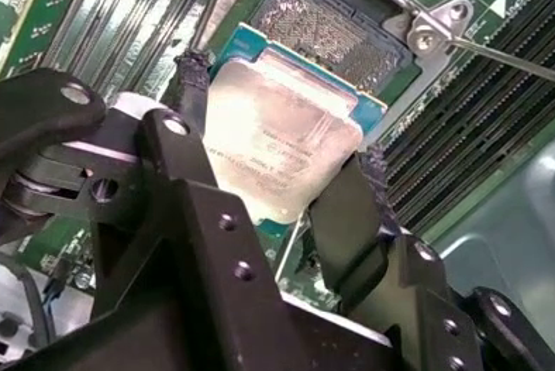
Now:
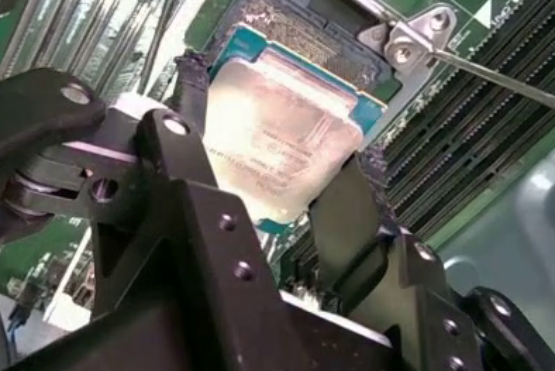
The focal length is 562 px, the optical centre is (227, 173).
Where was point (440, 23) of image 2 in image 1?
[458, 13]
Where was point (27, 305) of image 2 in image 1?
[61, 279]
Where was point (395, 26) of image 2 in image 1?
[417, 15]
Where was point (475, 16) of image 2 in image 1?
[491, 7]
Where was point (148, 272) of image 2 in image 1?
on the gripper
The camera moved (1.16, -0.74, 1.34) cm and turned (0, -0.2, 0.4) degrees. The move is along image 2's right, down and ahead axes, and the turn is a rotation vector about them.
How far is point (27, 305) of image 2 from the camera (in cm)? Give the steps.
Match in image 1: (61, 279)
Lens distortion: small
Corrected for the turn = (61, 279) rotated by (0, 0.2, -0.4) degrees = (64, 280)
Disparity in x = 64 - 27 = 37 px
Pixels from centre = 64 - 227 = -163 px
Depth = (focal length * move right - pixels from centre * move ahead) / disparity = (562 * 1.16 - (-163) * 1.34) / 37 = (651.92 - (-218.42)) / 37 = 870.34 / 37 = 23.5 cm
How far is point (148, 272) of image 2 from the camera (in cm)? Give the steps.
Match in image 1: it moves with the camera, so can't triangulate
Depth by eye ~ 9.0 cm
